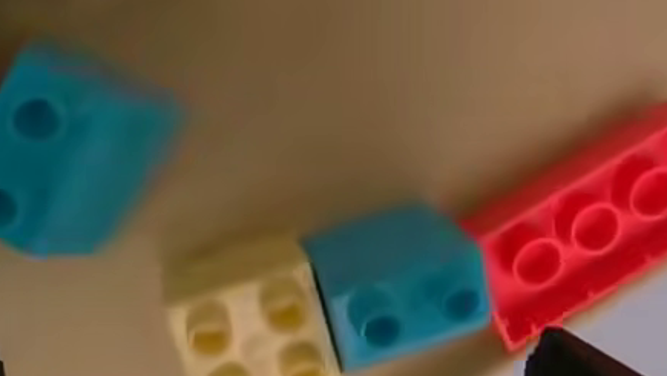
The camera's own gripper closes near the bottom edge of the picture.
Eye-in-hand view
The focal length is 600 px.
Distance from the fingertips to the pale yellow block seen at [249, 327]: 31 millimetres.
